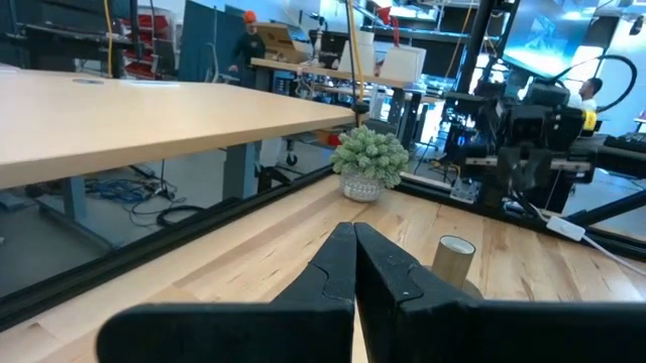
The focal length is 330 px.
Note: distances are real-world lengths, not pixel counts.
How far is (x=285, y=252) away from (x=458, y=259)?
22.5 centimetres

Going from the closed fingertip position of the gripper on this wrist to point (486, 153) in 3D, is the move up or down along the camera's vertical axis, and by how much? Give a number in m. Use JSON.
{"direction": "up", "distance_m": 0.071}

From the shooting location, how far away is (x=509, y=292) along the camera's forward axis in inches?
17.27

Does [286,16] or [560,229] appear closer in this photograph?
[560,229]

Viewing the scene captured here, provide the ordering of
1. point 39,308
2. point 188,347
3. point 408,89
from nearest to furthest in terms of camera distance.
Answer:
point 188,347
point 39,308
point 408,89

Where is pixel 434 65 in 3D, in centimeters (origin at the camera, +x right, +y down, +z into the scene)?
(106.8, -117.6, 320.2)

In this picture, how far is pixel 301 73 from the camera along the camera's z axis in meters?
2.422

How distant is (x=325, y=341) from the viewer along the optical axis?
3.6 centimetres

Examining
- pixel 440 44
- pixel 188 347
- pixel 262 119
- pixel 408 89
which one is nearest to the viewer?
pixel 188 347

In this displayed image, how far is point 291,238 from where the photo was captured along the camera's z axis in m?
0.497

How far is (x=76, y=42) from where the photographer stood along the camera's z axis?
1499 millimetres

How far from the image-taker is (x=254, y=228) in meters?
0.509

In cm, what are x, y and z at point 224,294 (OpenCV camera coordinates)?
(-11.1, 12.2, 35.8)

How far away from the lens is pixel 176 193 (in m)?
2.126

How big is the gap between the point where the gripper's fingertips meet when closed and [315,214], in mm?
481

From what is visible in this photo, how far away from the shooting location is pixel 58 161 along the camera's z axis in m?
0.358

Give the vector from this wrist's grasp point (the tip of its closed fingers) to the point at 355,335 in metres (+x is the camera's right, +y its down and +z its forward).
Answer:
(0.020, 0.133, 0.220)

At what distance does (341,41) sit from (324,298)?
8.187 feet

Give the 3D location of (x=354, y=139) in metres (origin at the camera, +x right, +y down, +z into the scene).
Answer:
(0.057, -0.089, 0.647)

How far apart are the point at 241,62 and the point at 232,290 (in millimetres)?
2536

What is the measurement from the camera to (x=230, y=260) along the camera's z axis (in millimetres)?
419

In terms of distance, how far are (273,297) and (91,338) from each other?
0.168 m

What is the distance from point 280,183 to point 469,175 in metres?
0.360

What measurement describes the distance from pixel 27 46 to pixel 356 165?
1655 millimetres

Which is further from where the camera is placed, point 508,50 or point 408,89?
point 408,89

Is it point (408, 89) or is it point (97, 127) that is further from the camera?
point (408, 89)

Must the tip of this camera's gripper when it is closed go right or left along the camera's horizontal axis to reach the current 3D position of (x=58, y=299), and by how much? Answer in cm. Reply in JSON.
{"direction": "left", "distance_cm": 26.9}
